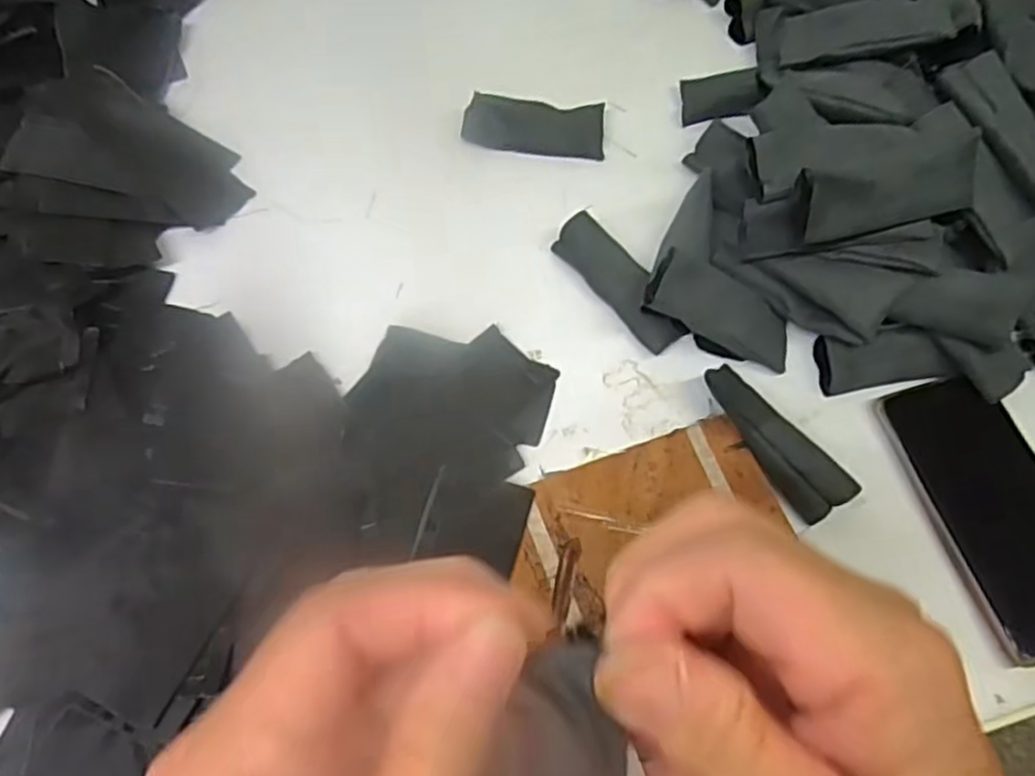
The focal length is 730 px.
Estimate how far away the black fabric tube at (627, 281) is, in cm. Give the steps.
Edges: (563, 224), (676, 340)
True size ≈ 10.6 cm
Size in the image = √((676 - 563)² + (340 - 224)²) = 162 px
Depth = focal length · true size / size in the image = 730 · 10.6 / 162 = 47.8 cm
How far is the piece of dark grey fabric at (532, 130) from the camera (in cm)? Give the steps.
Edges: (462, 119), (603, 132)
True size ≈ 10.3 cm
Size in the image = √((603 - 462)² + (132 - 119)²) = 142 px
Depth = focal length · true size / size in the image = 730 · 10.3 / 142 = 53.0 cm
